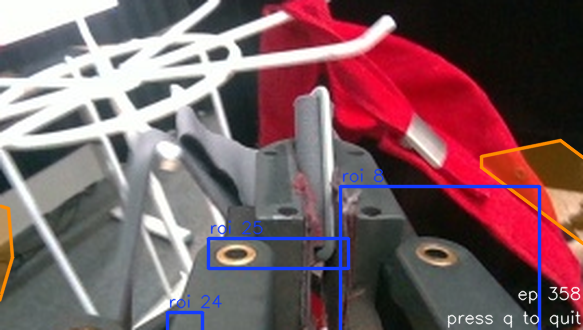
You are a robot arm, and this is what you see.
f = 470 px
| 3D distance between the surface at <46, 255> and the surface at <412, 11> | 1.69 meters |
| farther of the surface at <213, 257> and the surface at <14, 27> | the surface at <14, 27> |
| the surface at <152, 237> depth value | 1.87 meters |
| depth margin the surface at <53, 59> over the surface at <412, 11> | 0.26 meters |
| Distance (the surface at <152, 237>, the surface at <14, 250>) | 0.66 meters |
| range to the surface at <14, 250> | 1.97 meters |
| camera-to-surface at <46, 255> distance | 1.91 meters |
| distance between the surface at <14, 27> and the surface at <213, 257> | 1.74 meters |
